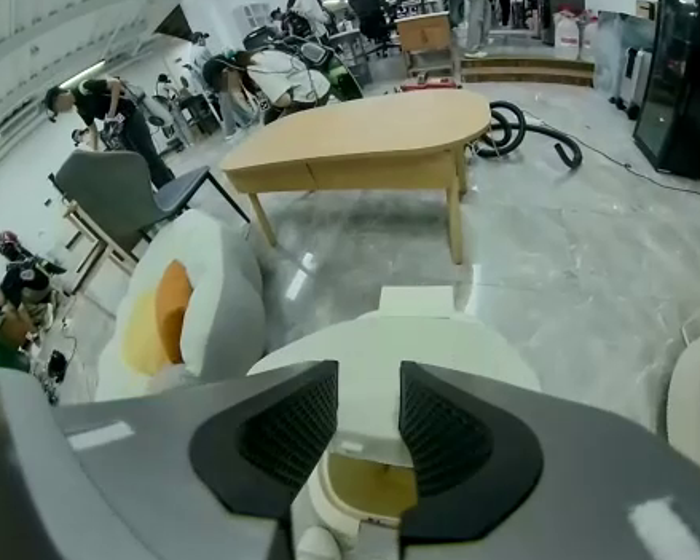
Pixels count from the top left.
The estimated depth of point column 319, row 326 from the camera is 812 millimeters.
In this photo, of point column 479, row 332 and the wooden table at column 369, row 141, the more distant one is the wooden table at column 369, row 141.
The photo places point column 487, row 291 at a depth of 689 millimeters.
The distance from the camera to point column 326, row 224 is 1118 millimeters.
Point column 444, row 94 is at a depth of 619 millimeters.
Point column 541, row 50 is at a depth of 1501 millimeters.
